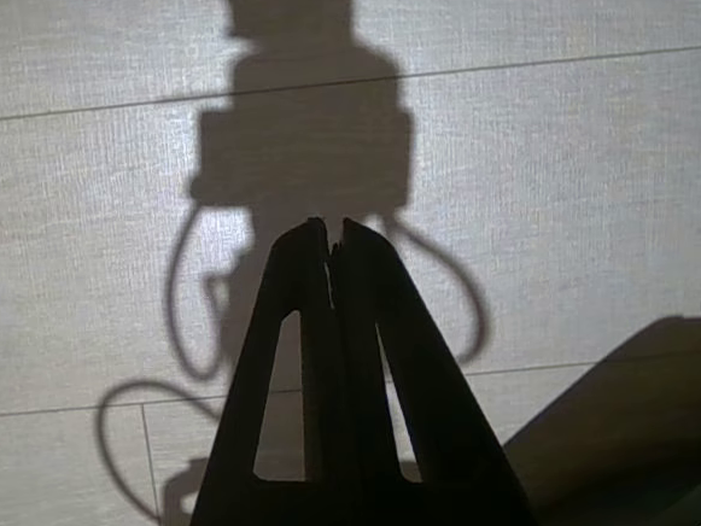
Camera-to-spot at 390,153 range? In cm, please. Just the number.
50.1
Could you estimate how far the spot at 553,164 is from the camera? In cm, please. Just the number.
51.2
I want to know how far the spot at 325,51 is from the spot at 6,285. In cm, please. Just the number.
25.5
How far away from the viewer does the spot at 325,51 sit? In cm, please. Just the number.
48.4
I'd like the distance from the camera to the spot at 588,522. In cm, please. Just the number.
52.3
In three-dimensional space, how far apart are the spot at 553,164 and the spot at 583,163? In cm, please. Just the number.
1.9
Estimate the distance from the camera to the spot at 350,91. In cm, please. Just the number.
49.1
